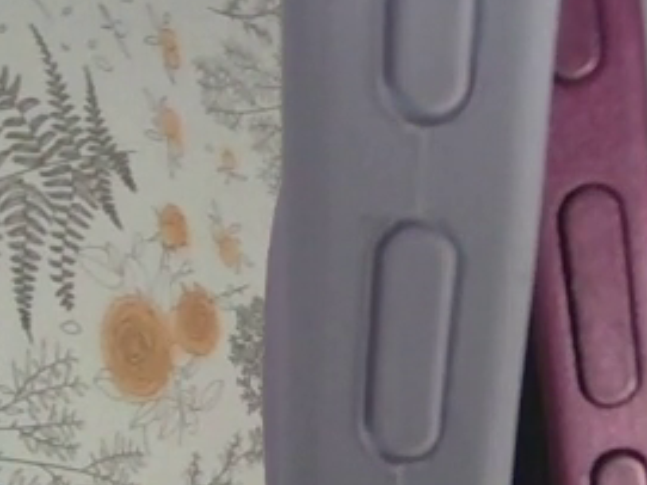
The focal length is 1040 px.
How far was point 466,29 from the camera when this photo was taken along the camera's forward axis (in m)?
0.045

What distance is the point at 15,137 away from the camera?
359mm

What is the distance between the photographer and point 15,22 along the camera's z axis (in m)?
0.370

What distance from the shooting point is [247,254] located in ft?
1.546

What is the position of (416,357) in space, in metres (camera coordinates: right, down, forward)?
(0.004, 0.005, 0.049)

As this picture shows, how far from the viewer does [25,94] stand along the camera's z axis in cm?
36.6

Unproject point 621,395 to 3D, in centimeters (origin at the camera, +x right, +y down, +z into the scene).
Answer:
(1.8, 0.9, 6.0)

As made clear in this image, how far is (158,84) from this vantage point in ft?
1.429

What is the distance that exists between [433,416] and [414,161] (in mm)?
12

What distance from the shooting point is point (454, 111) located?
0.046 meters

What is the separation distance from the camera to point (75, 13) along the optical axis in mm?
398

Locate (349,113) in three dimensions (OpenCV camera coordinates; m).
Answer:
(0.001, -0.006, 0.046)

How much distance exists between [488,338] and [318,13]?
1.7 centimetres

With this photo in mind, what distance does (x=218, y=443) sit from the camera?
42.5 cm
